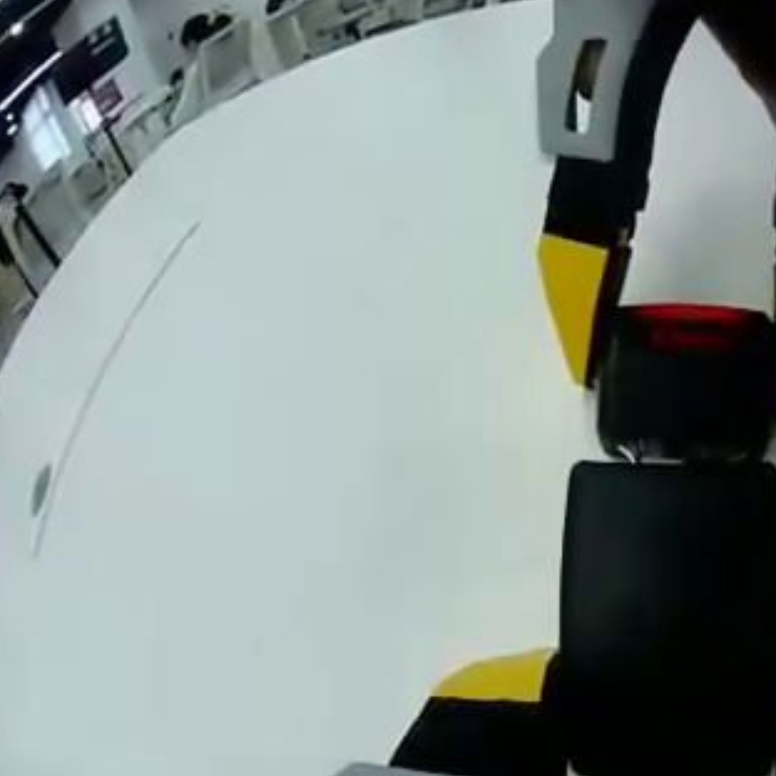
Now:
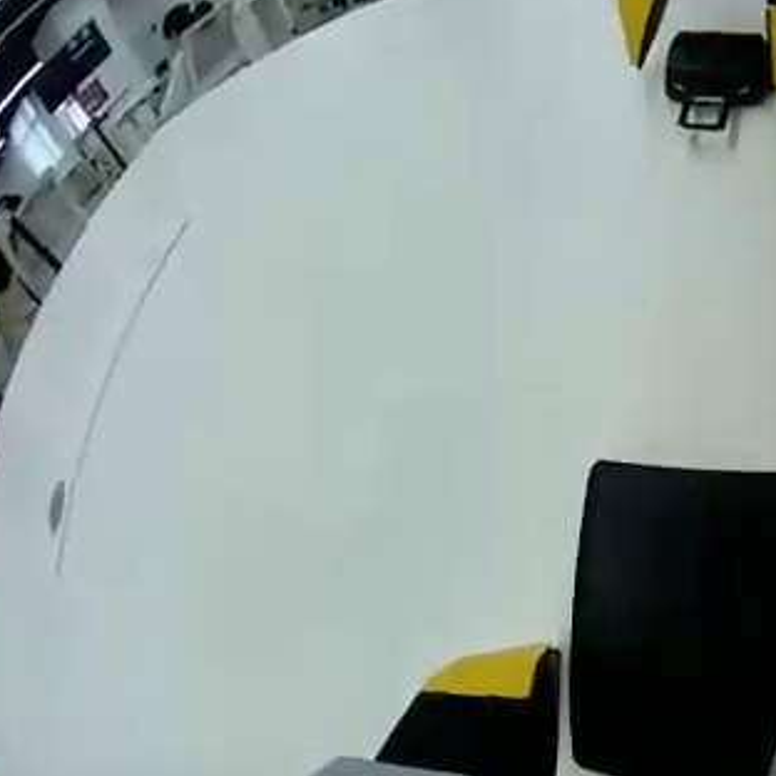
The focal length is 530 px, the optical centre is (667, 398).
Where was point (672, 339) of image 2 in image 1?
hidden
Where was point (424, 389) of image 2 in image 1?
[426, 390]
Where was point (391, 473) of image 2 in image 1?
[389, 469]
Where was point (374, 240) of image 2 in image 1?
[382, 253]
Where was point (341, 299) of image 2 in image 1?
[348, 306]
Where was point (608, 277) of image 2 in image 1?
hidden
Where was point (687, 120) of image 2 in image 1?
moved
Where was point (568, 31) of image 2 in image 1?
hidden
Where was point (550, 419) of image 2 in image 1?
[549, 421]
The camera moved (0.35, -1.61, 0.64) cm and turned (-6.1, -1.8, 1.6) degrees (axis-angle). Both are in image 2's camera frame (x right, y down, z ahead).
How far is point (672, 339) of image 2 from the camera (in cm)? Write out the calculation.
Same point in image 1: hidden, so can't triangulate
Estimated depth ≈ 17.3 cm
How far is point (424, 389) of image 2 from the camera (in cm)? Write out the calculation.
Same point in image 1: (426, 390)
Lens distortion: too large to triangulate
Estimated depth ≈ 17.3 cm
